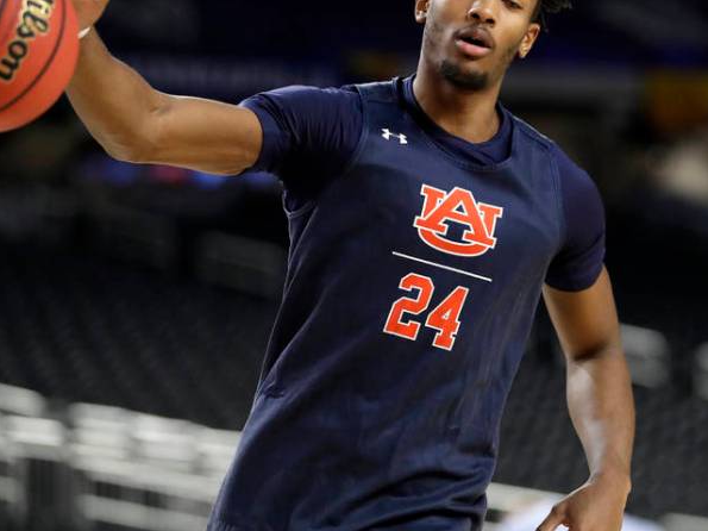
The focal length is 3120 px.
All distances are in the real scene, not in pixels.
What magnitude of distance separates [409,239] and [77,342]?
23.8 meters

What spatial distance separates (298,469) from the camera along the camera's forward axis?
5169 millimetres

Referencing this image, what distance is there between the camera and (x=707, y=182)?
5093cm

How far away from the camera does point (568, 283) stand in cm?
588

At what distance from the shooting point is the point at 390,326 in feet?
16.9

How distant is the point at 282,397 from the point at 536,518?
420cm

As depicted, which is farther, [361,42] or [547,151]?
[361,42]

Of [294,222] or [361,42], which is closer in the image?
[294,222]

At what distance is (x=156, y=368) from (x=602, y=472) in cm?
2218

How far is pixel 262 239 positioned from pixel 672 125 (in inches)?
295

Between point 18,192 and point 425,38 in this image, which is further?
point 18,192

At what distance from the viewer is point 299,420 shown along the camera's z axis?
5.20m

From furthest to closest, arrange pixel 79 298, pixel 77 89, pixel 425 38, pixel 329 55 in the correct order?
pixel 329 55 → pixel 79 298 → pixel 425 38 → pixel 77 89

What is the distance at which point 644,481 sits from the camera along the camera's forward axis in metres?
23.5

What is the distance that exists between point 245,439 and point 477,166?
24.7 inches

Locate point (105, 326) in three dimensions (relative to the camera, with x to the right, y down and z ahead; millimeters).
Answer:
(-2413, 595, 30334)

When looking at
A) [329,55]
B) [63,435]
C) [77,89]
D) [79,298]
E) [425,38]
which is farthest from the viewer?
[329,55]

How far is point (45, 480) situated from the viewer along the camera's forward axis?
1875cm

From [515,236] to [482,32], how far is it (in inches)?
14.3

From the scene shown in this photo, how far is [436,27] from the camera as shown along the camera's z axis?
542 cm

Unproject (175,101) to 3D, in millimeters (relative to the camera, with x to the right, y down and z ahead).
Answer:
(-273, -250, 4775)

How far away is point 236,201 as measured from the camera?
4548 centimetres

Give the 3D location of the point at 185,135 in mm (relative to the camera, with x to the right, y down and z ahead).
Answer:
(-257, -199, 4759)
